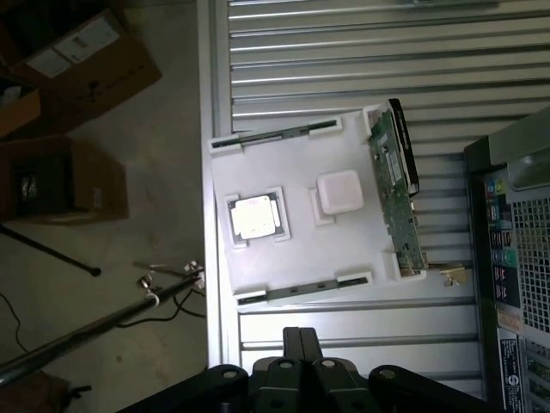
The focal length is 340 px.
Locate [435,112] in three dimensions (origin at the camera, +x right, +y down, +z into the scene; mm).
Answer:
(183, -112, 383)

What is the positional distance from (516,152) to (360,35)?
0.22 meters

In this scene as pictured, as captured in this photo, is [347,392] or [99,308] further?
[99,308]

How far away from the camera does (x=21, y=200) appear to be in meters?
1.03

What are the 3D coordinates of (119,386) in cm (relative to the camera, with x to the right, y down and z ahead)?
(-56.1, 64.0, 121.6)

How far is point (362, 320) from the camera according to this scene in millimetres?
369

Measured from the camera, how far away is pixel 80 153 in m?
0.97

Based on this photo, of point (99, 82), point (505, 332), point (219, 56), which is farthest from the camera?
point (99, 82)

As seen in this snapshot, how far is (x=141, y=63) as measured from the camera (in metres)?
1.17

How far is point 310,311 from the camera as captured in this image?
0.37 metres

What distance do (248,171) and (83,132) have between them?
1201 millimetres

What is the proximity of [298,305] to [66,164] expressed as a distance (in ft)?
3.18

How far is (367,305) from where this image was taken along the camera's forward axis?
0.37 m

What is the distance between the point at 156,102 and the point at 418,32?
43.90 inches

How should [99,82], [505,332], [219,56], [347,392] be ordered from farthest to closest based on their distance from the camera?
[99,82], [219,56], [505,332], [347,392]

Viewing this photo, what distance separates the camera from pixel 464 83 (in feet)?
1.26

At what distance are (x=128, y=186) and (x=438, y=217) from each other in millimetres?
1164

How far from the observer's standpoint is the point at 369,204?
369 mm

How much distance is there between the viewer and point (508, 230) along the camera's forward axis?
1.051ft

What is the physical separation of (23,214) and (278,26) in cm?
99.8

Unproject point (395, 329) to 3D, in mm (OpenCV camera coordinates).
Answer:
(132, 130, 366)

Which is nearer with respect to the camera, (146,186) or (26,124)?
(26,124)

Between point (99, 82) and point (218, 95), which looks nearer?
point (218, 95)
